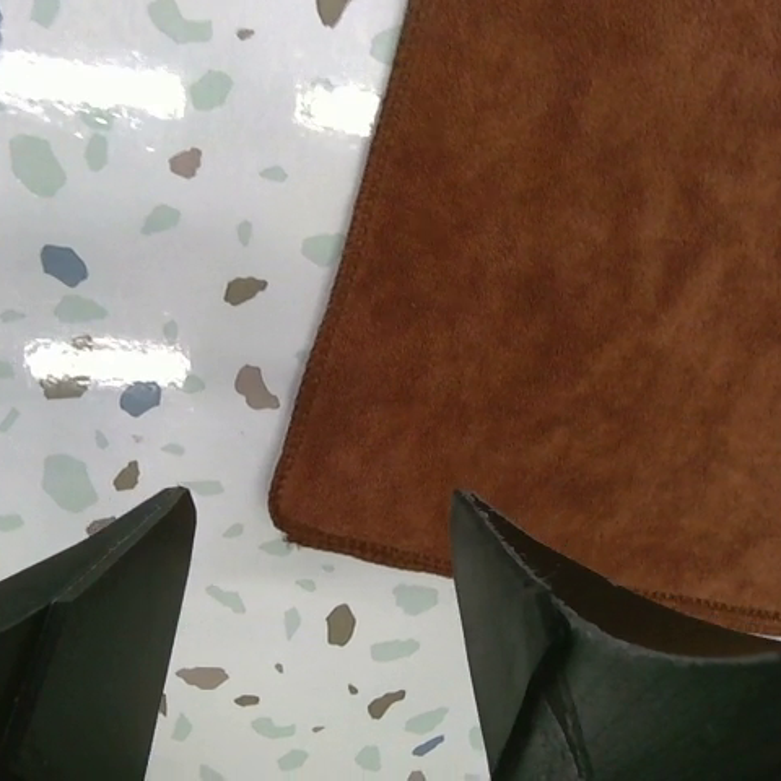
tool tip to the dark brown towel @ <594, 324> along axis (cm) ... 9
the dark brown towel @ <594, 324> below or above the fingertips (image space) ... above
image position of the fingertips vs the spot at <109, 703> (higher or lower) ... higher
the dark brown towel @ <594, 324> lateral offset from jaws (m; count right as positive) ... 0.10
